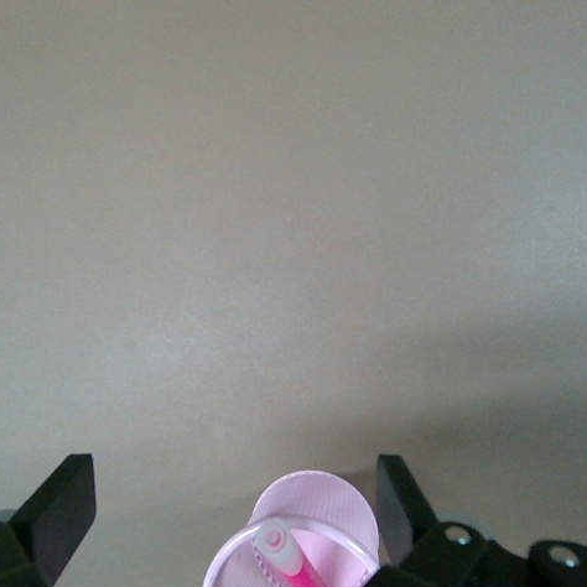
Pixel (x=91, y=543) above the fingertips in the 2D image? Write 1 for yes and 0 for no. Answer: 0
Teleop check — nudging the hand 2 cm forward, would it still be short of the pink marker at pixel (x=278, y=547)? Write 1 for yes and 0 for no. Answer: 1
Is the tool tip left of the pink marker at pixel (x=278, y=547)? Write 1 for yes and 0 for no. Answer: 1
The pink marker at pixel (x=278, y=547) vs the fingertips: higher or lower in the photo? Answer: lower
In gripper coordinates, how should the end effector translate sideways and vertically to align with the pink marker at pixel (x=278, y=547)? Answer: right 1.5 cm, down 4.6 cm
